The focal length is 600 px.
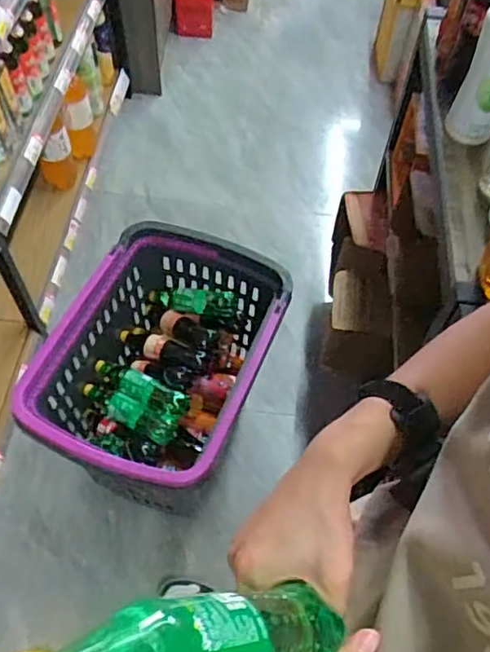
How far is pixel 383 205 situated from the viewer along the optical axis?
175.6 cm

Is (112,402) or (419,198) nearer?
(419,198)

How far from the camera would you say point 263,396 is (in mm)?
1784

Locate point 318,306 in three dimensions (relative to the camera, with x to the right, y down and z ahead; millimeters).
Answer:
(277, -72, 2243)

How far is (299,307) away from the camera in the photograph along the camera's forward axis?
7.281ft

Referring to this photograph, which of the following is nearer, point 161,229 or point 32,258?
point 161,229

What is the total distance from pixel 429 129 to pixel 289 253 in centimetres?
83.3

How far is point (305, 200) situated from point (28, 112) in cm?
102.1

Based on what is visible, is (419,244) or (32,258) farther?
(32,258)

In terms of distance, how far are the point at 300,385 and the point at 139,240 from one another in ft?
2.270

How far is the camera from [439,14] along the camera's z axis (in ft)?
4.652

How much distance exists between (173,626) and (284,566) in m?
0.136

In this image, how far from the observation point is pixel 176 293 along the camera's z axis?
156.7cm

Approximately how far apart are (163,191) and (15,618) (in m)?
1.586

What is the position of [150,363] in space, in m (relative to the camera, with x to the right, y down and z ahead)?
(-0.234, 0.094, 1.483)

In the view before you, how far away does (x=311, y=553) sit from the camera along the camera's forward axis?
1.339 ft

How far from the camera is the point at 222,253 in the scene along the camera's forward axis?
1.477 m

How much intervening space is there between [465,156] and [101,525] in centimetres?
116.3

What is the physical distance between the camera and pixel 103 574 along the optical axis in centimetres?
139.5

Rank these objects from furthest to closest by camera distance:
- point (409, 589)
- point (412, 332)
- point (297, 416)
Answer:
point (297, 416), point (412, 332), point (409, 589)

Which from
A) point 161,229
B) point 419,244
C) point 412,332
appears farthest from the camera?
point 161,229

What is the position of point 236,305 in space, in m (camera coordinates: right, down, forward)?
(-0.021, -0.054, 1.570)

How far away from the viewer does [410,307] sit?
1.275 m
